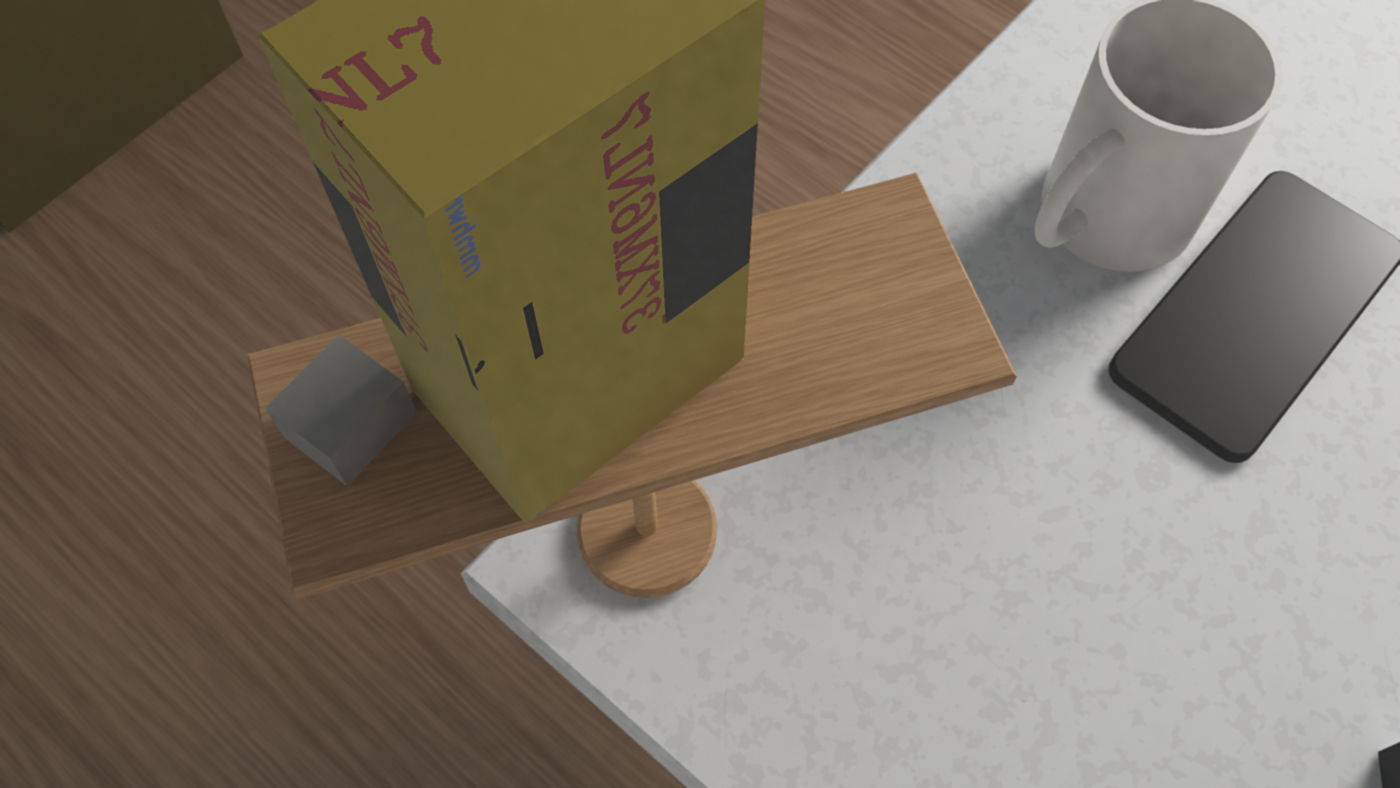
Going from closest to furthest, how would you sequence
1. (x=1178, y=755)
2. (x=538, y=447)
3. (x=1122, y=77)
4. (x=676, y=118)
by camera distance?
(x=676, y=118) < (x=538, y=447) < (x=1178, y=755) < (x=1122, y=77)

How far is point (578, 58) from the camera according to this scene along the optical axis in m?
0.284

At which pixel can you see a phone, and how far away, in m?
(1256, 315), 0.631 m

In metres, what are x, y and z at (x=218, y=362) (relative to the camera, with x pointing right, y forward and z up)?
(-0.584, 1.588, 0.038)

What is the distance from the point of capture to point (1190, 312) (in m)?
0.632

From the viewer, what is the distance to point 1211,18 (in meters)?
0.593

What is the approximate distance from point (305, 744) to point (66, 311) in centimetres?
64.4

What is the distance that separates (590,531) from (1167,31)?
1.154 ft

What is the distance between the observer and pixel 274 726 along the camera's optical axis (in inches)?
54.75

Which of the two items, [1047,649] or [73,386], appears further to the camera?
[73,386]

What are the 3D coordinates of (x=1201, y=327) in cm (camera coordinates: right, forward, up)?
(24.0, 62.8, 3.2)

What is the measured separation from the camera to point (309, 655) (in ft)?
4.676

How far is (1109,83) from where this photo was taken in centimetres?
56.7

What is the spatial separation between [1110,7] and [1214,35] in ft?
0.458

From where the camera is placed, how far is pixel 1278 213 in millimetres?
657

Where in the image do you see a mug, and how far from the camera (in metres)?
[1149, 155], 0.574 metres

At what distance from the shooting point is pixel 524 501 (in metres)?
0.405

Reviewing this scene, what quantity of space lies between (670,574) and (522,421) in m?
0.224

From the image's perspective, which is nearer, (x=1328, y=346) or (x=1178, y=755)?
(x=1178, y=755)
